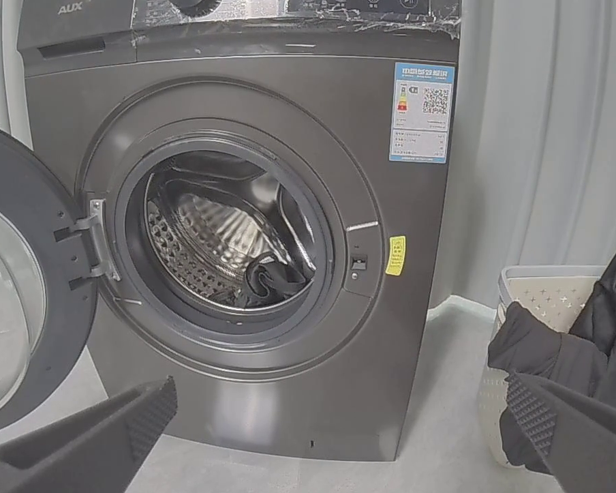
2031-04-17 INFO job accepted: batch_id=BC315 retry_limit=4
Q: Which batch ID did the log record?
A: The log recorded batch ID BC315.
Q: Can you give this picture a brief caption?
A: Open front-loading washer beside a laundry basket
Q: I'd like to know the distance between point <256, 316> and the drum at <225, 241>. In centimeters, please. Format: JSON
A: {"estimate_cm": 13.9}
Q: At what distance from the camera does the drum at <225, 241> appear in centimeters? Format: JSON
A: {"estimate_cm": 60.1}
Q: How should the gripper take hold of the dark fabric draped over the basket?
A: Pinch a loose fold of the fabric and lift it slowly so the basket doesn't tip over.
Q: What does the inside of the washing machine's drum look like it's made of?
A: It looks like shiny, perforated metal.
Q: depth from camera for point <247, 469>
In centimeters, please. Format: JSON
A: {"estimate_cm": 67.3}
